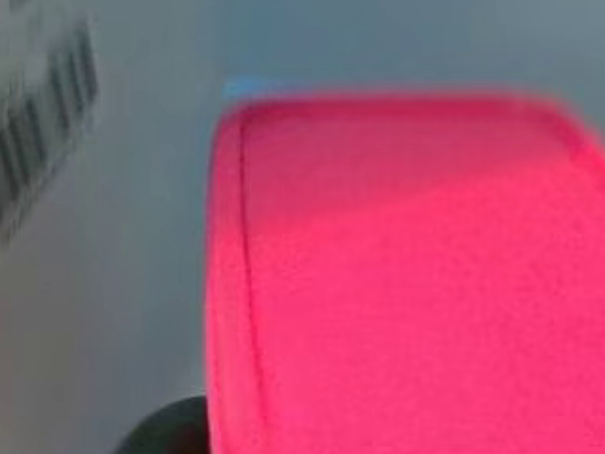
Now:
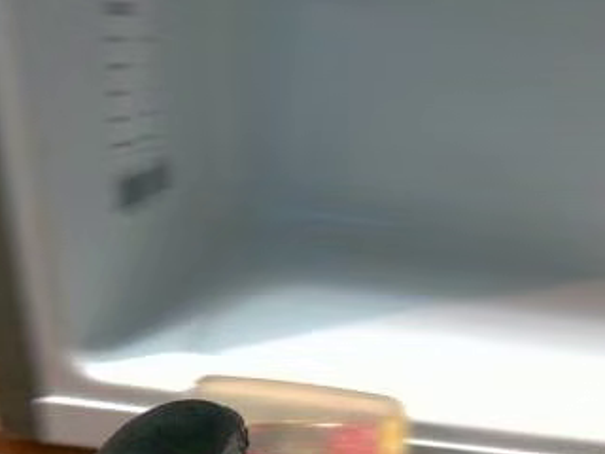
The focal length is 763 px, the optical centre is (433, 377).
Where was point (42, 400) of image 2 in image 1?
out of view
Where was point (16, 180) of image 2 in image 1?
out of view
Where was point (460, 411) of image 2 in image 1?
out of view
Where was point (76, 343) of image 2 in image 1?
out of view
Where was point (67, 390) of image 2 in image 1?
out of view
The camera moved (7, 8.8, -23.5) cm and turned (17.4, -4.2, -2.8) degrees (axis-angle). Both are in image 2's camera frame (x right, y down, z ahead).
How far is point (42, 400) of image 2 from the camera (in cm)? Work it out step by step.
Match in image 1: out of view, so can't triangulate
Depth ≈ 30.8 cm
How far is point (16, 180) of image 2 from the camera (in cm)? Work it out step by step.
Match in image 1: out of view, so can't triangulate
Depth ≈ 27.3 cm
